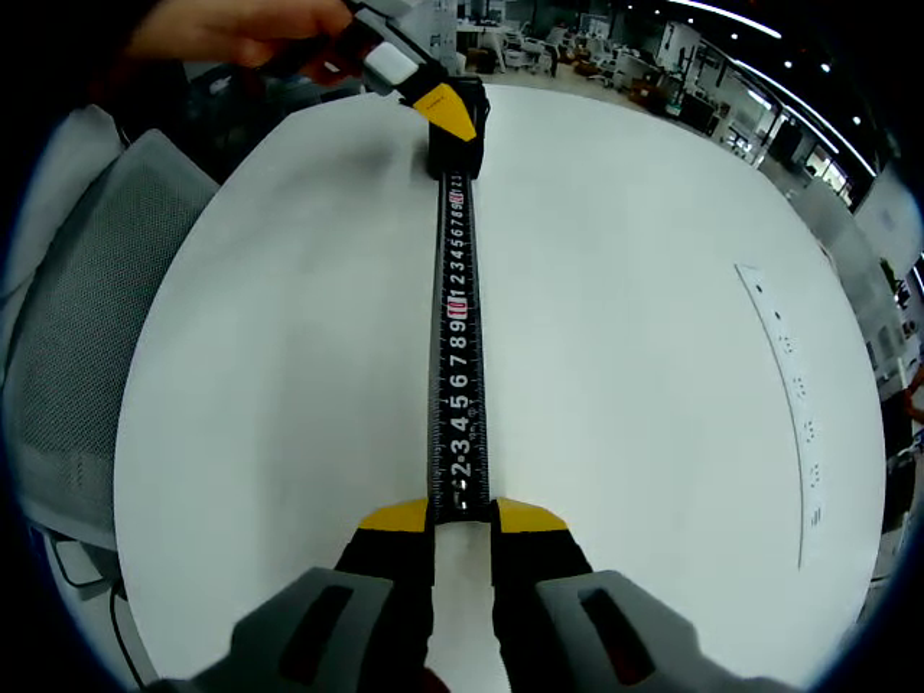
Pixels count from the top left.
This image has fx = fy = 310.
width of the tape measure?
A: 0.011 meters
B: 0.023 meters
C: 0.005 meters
B
